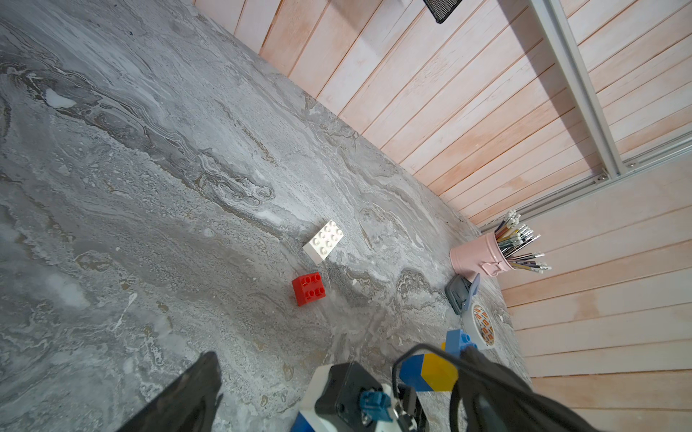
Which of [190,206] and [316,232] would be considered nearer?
[190,206]

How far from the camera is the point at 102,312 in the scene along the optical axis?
0.630ft

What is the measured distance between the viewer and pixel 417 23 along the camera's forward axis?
1.450 ft

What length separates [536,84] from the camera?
20.47 inches

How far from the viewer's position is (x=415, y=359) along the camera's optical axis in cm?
34.8

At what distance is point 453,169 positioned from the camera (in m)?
0.685

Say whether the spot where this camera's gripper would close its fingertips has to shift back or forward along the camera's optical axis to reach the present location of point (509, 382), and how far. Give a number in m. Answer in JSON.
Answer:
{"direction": "back", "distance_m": 0.023}

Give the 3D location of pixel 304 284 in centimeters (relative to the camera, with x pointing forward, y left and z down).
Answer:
(29.6, 4.3, 7.2)

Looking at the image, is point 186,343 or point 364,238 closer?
point 186,343

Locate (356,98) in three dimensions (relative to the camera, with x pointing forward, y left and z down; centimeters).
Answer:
(53.6, -3.7, -25.3)

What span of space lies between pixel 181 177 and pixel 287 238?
140 millimetres

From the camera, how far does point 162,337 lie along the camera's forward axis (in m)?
0.208

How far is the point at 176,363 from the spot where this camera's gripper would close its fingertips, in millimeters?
189

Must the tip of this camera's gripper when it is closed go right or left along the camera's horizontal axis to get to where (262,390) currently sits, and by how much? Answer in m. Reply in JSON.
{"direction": "left", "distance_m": 0.075}

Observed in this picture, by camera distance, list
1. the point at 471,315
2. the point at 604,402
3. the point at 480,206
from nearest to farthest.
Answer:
1. the point at 471,315
2. the point at 604,402
3. the point at 480,206

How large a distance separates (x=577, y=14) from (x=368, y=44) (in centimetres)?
36.9

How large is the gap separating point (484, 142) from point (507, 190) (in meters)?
0.215

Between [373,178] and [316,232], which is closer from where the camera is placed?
[316,232]

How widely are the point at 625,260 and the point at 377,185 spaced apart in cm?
65.9

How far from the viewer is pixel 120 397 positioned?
17.9cm

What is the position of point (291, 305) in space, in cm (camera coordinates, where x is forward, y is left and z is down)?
(29.4, 5.8, 9.6)

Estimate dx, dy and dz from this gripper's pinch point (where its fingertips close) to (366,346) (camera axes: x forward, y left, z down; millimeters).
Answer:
(242, -37, 113)

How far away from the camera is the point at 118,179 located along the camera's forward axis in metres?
0.237

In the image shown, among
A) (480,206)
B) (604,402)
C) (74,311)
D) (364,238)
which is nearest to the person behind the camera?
(74,311)

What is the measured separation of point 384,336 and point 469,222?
60.9cm

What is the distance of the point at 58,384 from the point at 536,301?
3.141 feet

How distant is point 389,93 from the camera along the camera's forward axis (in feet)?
1.742
